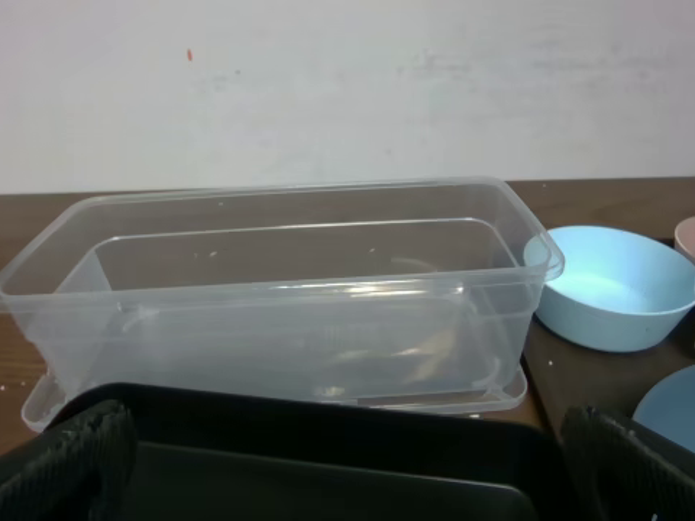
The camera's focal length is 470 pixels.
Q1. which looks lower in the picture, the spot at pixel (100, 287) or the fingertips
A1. the fingertips

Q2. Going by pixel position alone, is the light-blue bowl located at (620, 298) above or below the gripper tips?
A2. above

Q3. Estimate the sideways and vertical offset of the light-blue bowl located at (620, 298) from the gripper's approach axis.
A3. 22.2 cm right and 12.3 cm down

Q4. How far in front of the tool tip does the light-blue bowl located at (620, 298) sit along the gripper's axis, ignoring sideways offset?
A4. 25.9 cm

